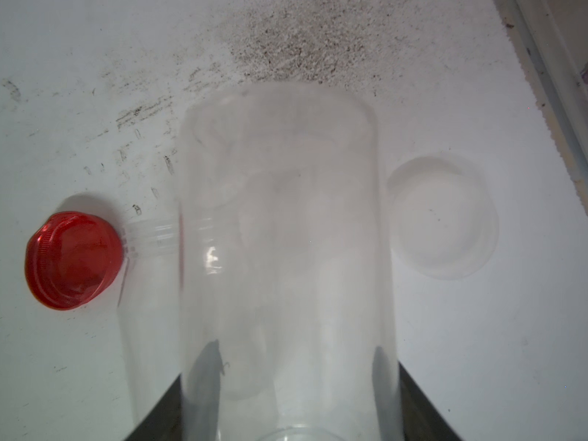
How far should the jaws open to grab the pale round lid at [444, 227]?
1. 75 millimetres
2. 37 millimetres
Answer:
1
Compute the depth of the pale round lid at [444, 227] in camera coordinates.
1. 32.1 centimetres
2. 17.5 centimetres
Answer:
2
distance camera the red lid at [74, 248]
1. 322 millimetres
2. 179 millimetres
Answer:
2
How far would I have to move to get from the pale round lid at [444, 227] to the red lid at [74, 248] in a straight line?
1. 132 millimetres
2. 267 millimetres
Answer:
2
